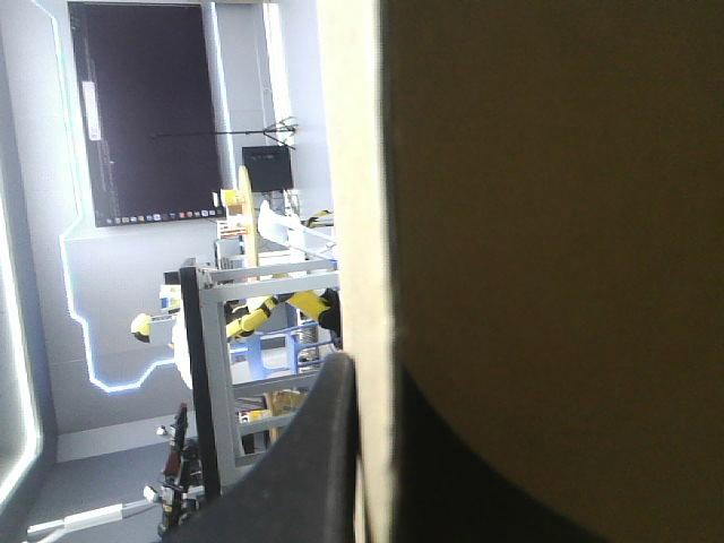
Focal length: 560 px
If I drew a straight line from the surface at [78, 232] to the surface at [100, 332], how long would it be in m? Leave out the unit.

0.8

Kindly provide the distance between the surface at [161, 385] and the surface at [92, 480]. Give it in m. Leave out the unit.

0.8

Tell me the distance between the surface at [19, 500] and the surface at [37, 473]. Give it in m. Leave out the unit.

0.2

